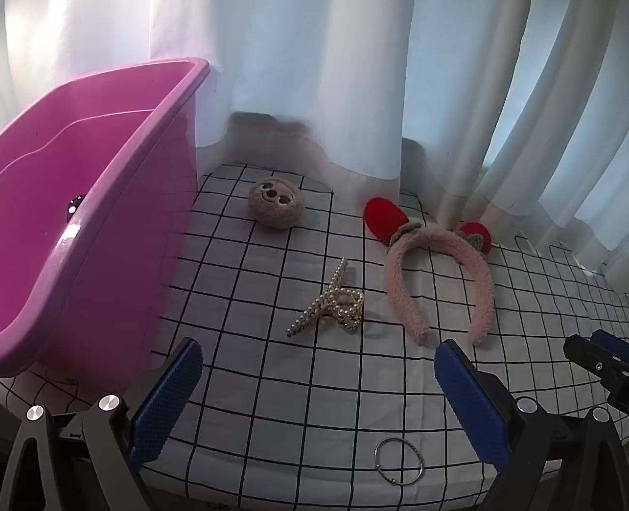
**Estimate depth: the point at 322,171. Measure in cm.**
43.0 centimeters

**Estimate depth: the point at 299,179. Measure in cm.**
45.7 centimeters

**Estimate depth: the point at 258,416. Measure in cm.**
24.2 centimeters

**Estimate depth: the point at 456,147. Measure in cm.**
33.0 centimeters

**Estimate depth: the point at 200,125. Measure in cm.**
34.1 centimeters

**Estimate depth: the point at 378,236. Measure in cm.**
38.6 centimeters

